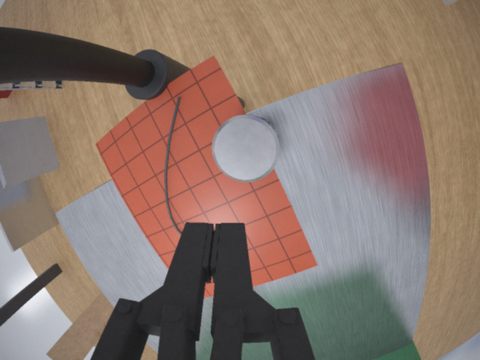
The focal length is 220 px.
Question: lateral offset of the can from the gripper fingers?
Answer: Right: 0.017 m

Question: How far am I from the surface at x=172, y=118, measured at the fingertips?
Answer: About 0.296 m

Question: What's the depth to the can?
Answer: About 0.225 m

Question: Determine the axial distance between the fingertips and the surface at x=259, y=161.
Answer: About 0.142 m

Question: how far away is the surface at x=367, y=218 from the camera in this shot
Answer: About 0.337 m

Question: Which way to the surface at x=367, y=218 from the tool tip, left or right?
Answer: Right

